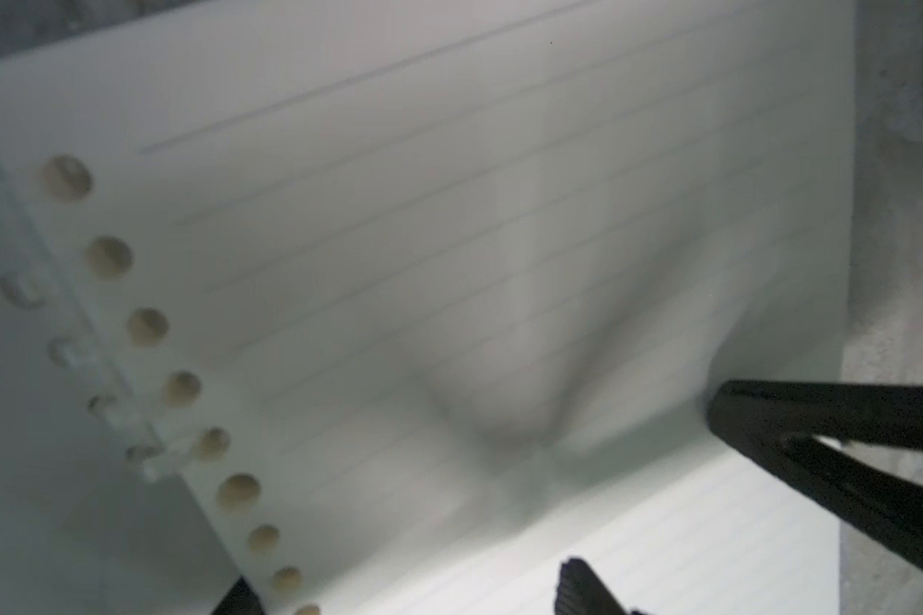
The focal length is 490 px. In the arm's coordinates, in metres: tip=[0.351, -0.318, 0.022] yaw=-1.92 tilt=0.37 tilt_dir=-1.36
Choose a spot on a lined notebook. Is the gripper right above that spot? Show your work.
Lined notebook: at (422, 206)
Going straight down, the gripper lands at: (397, 523)
Gap right in the picture ≈ 0.004 m
Gap up in the picture ≈ 0.065 m
Picture right, in the arm's axes = (cos(yaw), sin(yaw)) = (cos(-1.92), sin(-1.92)) = (-0.342, -0.940)
Picture up, in the arm's axes = (-sin(yaw), cos(yaw)) = (0.940, -0.342)
Move = gap right * picture right + gap up * picture up = 0.004 * (-0.342, -0.940) + 0.065 * (0.940, -0.342) = (0.060, -0.026) m
Target = tip + move = (0.351, -0.318) + (0.060, -0.026) = (0.411, -0.344) m
Distance to move = sqrt(0.060^2 + (-0.026)^2) = 0.065 m
Lined up (within 0.02 m)? 0.065 >= 0.02, so no
